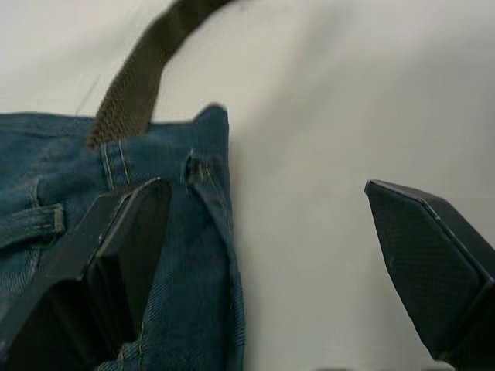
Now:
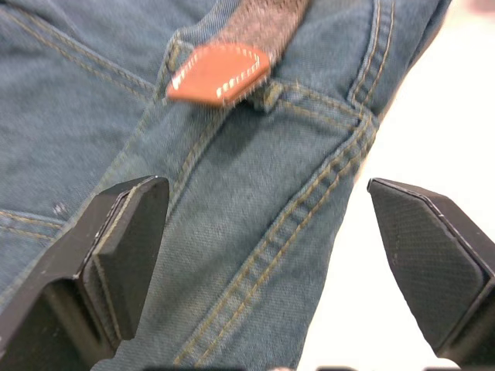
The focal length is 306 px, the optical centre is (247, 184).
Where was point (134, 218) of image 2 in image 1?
on the gripper
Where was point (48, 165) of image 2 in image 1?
out of view
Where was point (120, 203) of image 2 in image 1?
on the gripper
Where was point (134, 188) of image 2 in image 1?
on the gripper
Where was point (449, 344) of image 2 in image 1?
on the gripper
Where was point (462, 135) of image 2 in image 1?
out of view
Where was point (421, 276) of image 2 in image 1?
on the gripper
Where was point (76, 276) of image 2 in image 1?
on the gripper
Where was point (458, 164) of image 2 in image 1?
out of view
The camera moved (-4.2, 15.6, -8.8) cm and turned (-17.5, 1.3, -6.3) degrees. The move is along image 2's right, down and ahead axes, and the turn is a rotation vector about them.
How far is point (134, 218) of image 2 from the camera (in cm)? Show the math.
Match in image 1: it moves with the camera, so can't triangulate
Estimated depth ~ 6.6 cm
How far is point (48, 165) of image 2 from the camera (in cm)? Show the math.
Match in image 1: out of view, so can't triangulate
Estimated depth ~ 16.3 cm
